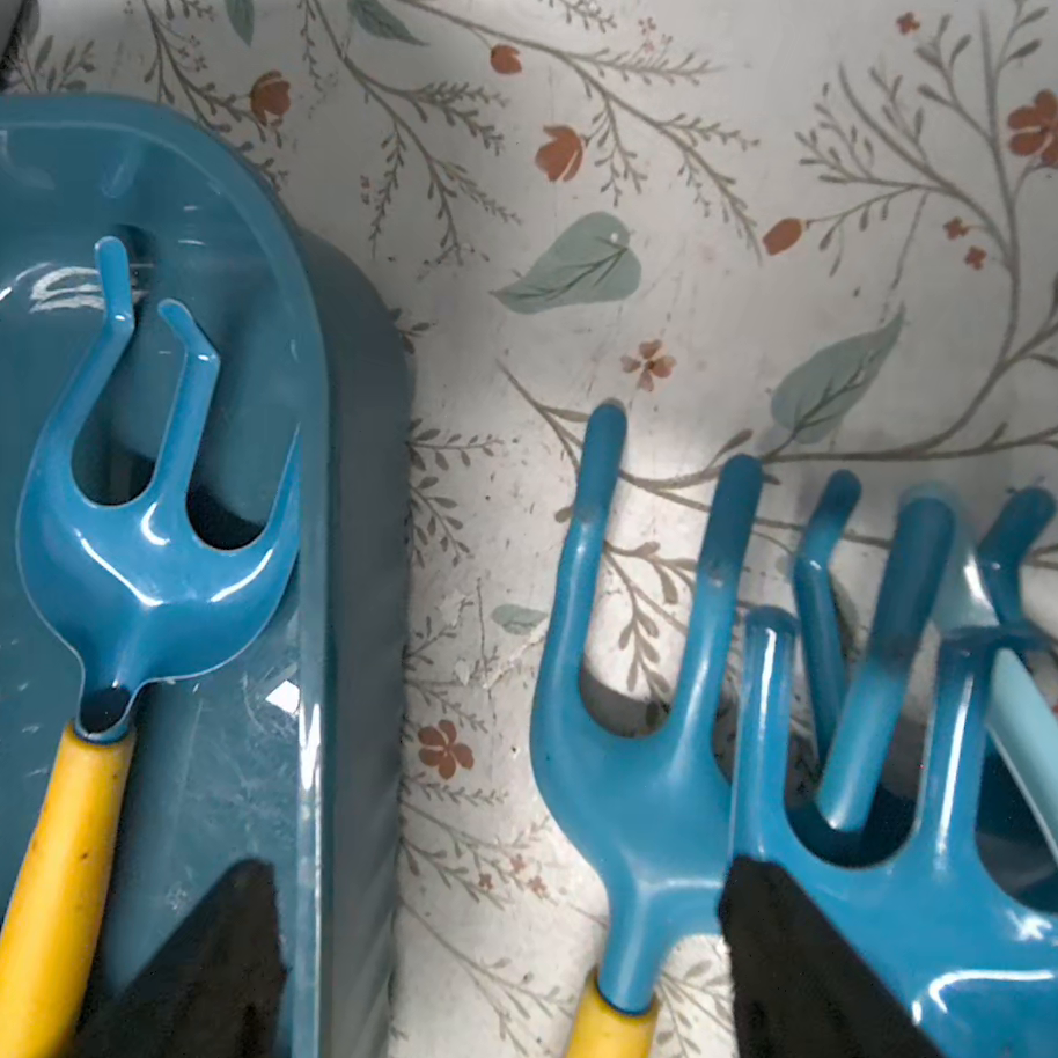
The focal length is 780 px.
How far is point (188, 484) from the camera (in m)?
0.200
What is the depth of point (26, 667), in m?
0.229
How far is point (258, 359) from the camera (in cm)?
20.3
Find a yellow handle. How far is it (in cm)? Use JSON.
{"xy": [49, 938], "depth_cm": 20.5}
